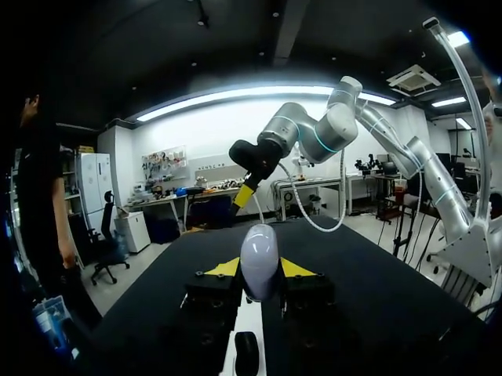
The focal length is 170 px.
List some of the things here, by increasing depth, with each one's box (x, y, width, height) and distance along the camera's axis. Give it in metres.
- computer monitor: [381, 161, 17, 14], 2.190 m
- white workbench: [271, 174, 101, 47], 2.314 m
- white workbench: [126, 188, 114, 40], 2.584 m
- white pegboard: [141, 146, 48, 38], 2.949 m

